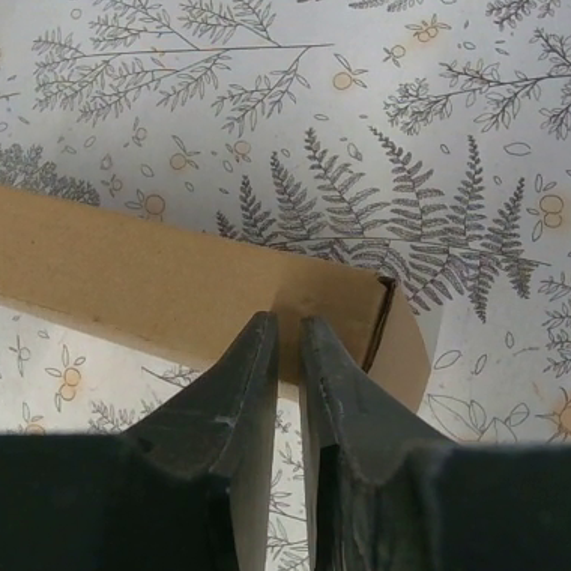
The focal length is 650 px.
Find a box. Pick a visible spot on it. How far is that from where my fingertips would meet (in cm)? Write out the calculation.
Where the fingertips would meet: at (286, 331), depth ≈ 14.9 cm
Box: at (149, 284), depth ≈ 16.5 cm
Forward = object depth - fingertip depth = 16.5 - 14.9 = 1.6 cm
Right of the fingertips ≈ -3.5 cm
Down from the fingertips ≈ -1.0 cm
Distance = sqrt(forward^2 + right^2 + down^2) = sqrt(1.6^2 + (-3.5)^2 + (-1.0)^2) = 4.0 cm
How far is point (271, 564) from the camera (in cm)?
28.3
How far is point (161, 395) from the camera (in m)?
0.308
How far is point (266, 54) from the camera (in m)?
0.310
